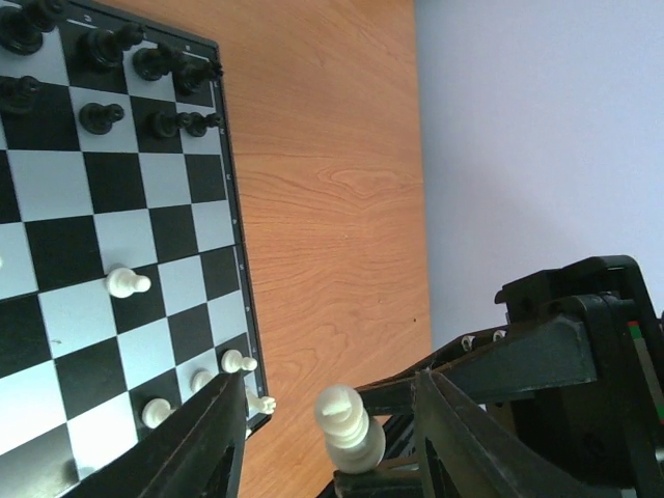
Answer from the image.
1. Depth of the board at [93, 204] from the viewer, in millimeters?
Looks like 205 mm.
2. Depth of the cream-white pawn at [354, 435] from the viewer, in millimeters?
Looks like 114 mm.
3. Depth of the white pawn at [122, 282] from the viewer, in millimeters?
Looks like 208 mm.
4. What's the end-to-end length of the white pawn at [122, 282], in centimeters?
It's 2.2 cm long.
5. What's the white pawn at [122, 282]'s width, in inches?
Approximately 0.6 in.
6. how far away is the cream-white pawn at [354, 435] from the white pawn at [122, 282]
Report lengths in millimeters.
Best guess: 152 mm.
